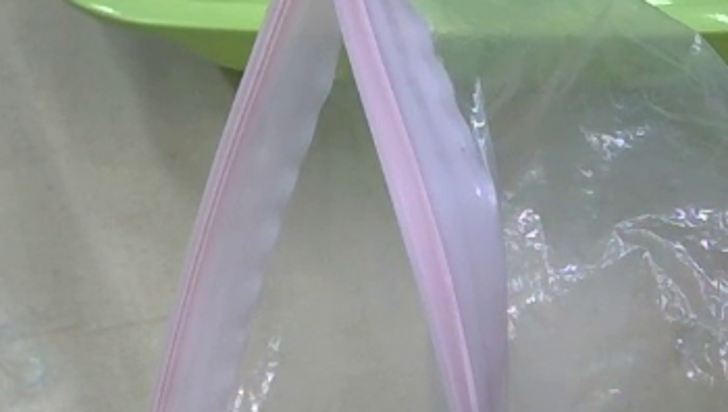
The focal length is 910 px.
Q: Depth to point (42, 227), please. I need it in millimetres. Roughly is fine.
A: Somewhere near 341 mm.
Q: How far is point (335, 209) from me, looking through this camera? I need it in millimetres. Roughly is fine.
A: It's roughly 318 mm from the lens.
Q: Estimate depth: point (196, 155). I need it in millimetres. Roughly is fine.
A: 337 mm, roughly.
